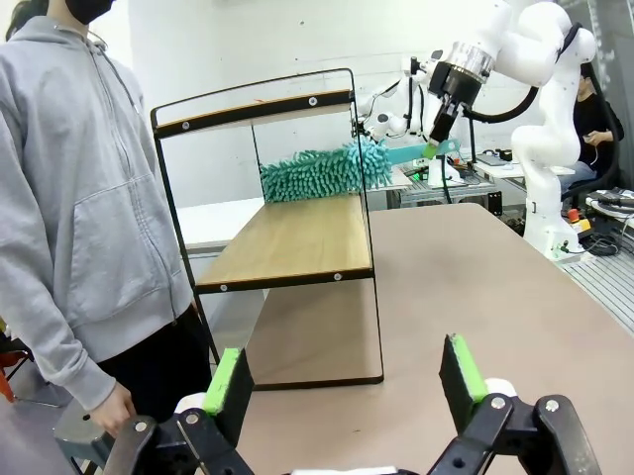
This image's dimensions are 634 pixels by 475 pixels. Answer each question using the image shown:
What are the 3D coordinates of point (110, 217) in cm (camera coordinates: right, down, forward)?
(-31.4, -3.9, 48.2)

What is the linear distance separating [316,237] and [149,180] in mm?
328

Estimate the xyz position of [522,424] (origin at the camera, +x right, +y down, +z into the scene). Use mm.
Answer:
(57, 50, 80)

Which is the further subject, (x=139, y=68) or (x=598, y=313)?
(x=139, y=68)

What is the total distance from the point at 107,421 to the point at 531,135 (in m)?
1.160

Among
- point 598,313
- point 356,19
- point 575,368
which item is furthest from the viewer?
point 356,19

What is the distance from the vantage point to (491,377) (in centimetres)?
39.0

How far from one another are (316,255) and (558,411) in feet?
1.140

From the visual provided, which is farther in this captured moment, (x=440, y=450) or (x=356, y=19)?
(x=356, y=19)

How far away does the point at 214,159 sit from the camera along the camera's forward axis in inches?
116.18

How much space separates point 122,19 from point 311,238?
198.7 centimetres

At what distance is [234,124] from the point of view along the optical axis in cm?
32.4

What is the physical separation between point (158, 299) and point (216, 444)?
552 mm

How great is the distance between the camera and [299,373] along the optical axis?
0.461 m

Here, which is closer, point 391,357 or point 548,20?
point 391,357

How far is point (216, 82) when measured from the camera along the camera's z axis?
310.6 cm

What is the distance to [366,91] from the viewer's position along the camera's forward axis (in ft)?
11.171

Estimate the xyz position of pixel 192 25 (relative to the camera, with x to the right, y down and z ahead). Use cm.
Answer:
(-107.2, -186.8, 255.9)

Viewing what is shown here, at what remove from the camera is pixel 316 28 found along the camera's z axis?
320.6 centimetres

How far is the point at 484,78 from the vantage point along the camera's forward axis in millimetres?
554

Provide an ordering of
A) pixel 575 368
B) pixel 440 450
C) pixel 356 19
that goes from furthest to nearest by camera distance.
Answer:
pixel 356 19 > pixel 575 368 > pixel 440 450

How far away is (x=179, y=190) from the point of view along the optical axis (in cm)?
226.9

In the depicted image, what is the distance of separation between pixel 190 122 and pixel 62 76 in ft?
0.955
